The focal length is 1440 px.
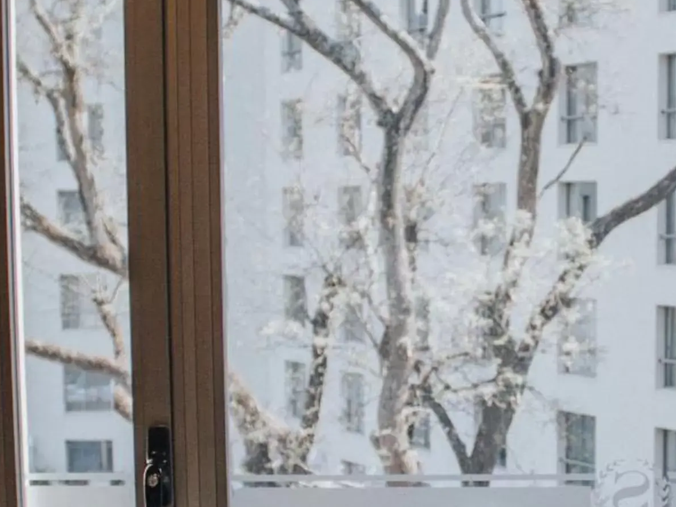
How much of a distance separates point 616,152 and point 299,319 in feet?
2.12

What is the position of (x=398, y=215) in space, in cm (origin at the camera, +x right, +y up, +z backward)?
(11, 7, -261)

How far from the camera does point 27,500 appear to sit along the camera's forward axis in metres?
2.65

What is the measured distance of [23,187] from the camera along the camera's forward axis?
2.65 m

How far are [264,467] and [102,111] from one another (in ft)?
2.28

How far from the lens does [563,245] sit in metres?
2.59

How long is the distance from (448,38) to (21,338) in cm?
93

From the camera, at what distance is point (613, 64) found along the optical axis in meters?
2.56

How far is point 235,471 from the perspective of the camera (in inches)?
104

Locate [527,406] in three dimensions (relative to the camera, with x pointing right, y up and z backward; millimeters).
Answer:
(344, -278, -2600)

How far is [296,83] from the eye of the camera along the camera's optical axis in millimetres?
2617

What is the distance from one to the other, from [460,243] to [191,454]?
0.61 m

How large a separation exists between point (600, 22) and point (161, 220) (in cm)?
85

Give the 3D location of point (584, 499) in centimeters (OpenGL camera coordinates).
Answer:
(45, -45, -258)

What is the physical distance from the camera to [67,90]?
2.63 meters

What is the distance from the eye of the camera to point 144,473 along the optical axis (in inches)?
102

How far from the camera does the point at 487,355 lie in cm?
261

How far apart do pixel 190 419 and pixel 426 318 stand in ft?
1.51
